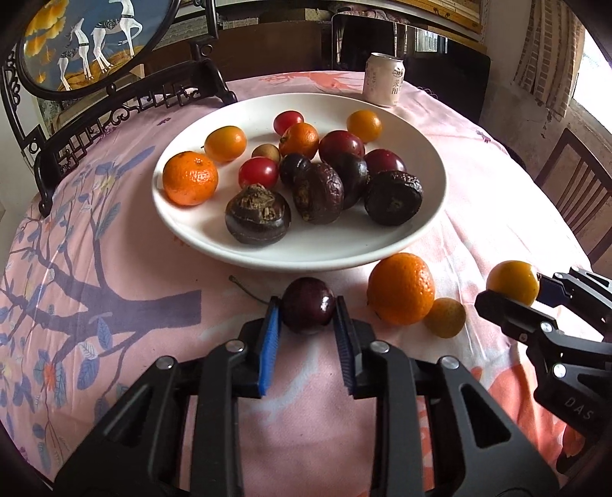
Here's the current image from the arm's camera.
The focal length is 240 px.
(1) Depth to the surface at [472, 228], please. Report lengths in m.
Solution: 0.172 meters.
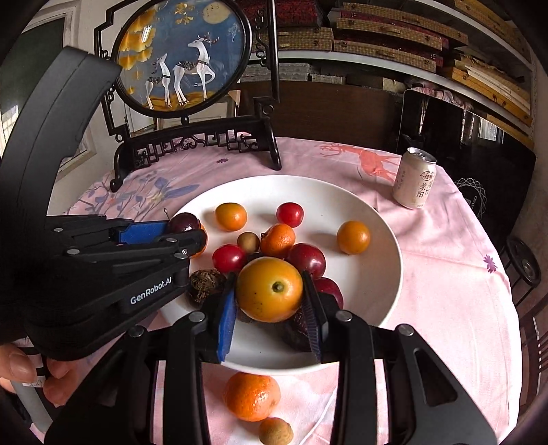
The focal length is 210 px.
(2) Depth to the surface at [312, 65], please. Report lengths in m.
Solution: 0.889 meters.
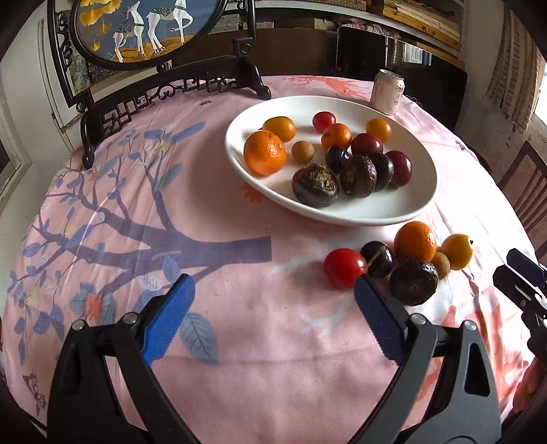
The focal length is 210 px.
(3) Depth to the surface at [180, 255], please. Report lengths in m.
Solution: 0.164 meters.
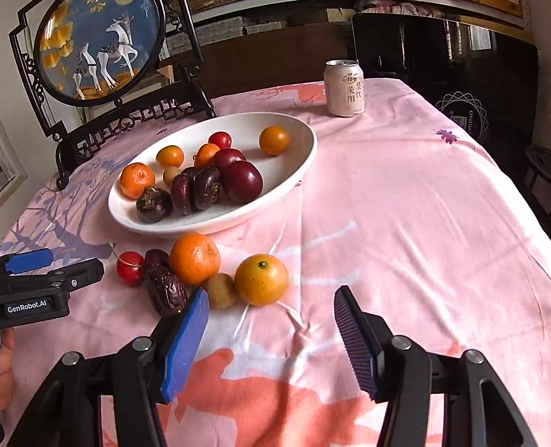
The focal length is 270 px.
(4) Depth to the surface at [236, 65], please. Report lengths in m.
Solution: 1.035 meters.
